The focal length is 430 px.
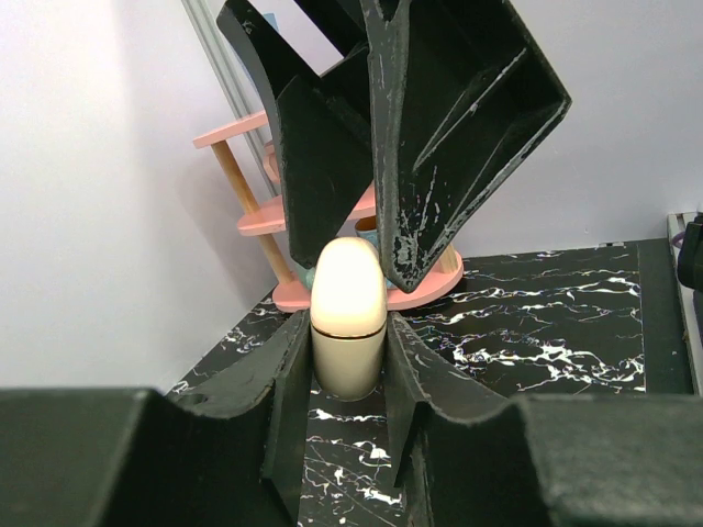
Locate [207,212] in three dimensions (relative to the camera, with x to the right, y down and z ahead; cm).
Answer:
(-28.9, -10.9, 84.7)

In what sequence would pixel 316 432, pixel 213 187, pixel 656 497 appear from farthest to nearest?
pixel 213 187 → pixel 316 432 → pixel 656 497

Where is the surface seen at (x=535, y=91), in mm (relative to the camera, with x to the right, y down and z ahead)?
(58, -56, 134)

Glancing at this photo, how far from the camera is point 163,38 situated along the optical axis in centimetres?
78.2

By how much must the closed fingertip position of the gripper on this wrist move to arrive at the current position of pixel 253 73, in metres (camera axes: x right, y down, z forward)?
(-0.044, -0.108, 0.046)

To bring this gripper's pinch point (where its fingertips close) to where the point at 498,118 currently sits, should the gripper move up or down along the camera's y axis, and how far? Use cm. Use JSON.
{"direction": "up", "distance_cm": 6.9}

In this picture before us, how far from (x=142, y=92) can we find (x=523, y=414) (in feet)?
2.833

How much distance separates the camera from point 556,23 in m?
0.606

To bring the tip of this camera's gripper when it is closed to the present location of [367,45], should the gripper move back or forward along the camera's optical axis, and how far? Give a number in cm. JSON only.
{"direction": "forward", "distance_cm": 2.9}

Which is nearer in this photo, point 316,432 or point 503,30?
point 503,30

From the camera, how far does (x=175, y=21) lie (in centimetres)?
80.4

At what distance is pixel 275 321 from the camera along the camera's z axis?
84.0 cm

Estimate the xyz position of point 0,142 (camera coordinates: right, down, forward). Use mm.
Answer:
(-475, -169, 571)

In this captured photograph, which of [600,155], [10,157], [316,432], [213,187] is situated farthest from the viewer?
[213,187]

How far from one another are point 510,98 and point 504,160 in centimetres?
2.2

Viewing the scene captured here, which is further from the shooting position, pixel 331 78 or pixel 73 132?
pixel 73 132

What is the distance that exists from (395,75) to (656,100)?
66.9cm

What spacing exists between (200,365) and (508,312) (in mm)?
553

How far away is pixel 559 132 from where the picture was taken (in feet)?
2.208

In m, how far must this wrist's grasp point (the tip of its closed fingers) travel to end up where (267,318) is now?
0.736

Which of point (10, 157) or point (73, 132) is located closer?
point (10, 157)

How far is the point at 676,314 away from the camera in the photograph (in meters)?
0.498

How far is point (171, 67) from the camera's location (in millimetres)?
794

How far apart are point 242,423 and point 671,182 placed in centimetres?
78.7

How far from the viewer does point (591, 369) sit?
0.474 m

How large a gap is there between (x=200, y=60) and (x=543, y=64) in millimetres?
882

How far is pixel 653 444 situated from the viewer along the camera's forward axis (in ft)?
0.104
